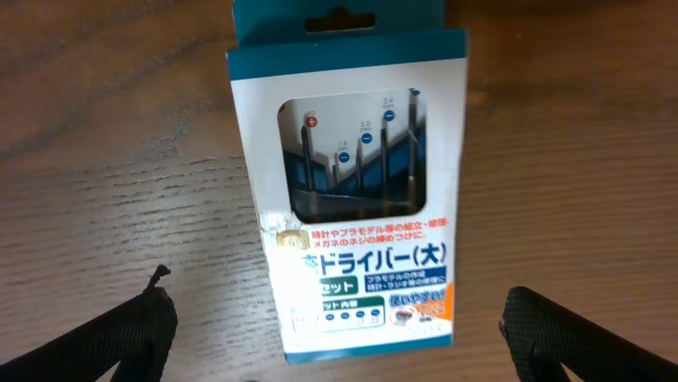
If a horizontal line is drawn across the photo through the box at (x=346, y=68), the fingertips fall below it.
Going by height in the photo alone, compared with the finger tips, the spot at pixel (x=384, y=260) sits higher.
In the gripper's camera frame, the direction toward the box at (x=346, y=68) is up.
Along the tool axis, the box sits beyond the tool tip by 0.04 m.
